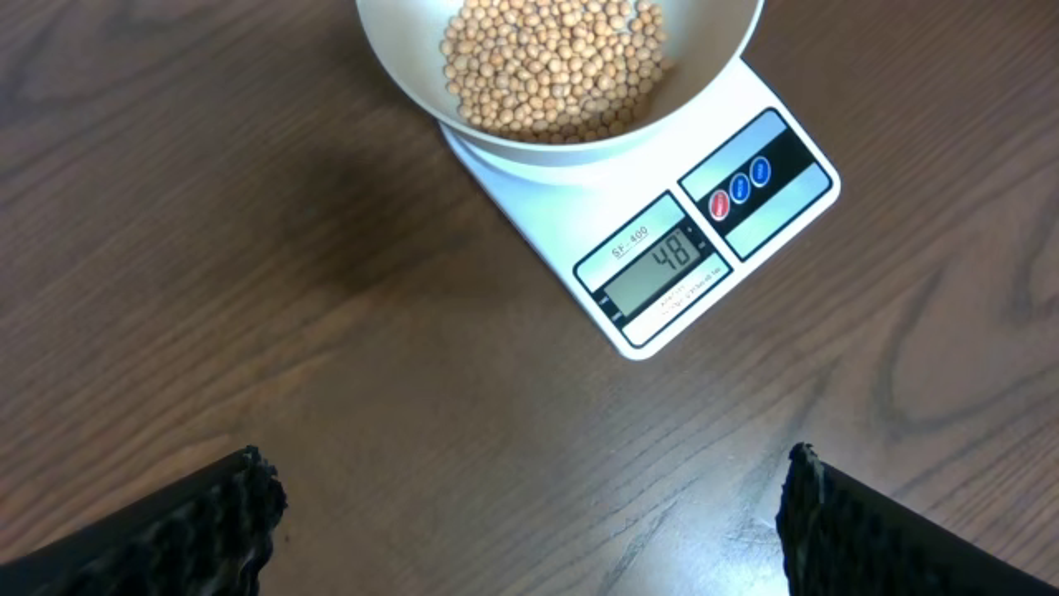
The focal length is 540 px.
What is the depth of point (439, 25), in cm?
27.6
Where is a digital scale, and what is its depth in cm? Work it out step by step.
Location: (652, 224)
Edge pixels: (536, 249), (750, 71)
Apparent size = sqrt((750 - 536)**2 + (249 - 71)**2) = 278 px
True size ~ 15.3 cm
Depth = focal length * true size / apparent size = 540 * 15.3 / 278 = 29.7 cm
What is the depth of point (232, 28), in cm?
33.2
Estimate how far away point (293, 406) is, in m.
0.299
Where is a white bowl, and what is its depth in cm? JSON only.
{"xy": [718, 25], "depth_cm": 23.6}
